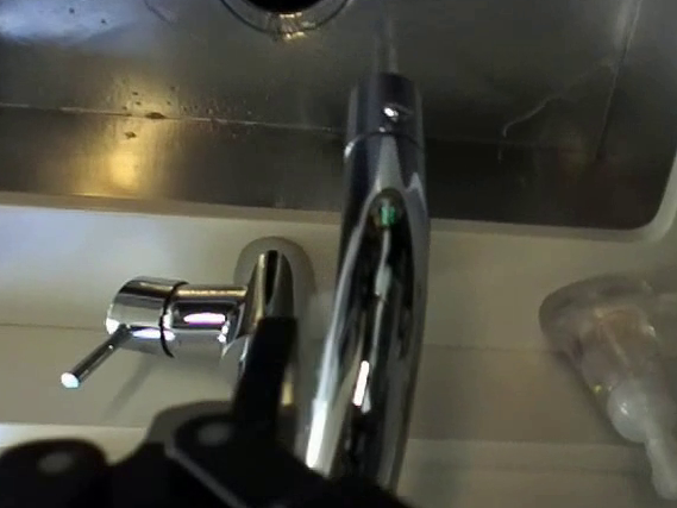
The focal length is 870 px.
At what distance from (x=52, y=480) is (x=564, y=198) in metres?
0.626

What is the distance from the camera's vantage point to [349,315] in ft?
0.788

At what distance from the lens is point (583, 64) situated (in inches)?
28.69

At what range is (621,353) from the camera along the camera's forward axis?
56.3 centimetres

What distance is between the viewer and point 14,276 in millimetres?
615

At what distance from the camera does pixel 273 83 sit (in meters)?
0.729

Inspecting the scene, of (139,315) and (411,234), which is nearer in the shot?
(411,234)

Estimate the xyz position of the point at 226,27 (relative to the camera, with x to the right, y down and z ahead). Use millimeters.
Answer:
(-89, -182, 706)

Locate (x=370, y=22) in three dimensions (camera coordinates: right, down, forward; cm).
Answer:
(2.6, -18.8, 70.8)

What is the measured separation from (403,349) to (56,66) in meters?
0.561

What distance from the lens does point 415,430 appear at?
585 mm

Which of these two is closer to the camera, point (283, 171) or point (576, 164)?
point (283, 171)

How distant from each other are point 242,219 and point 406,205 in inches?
14.12

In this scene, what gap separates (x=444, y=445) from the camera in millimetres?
580

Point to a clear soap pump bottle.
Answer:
[610,355]

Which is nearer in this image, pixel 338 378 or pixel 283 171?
pixel 338 378

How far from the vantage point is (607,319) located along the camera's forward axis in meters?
0.604
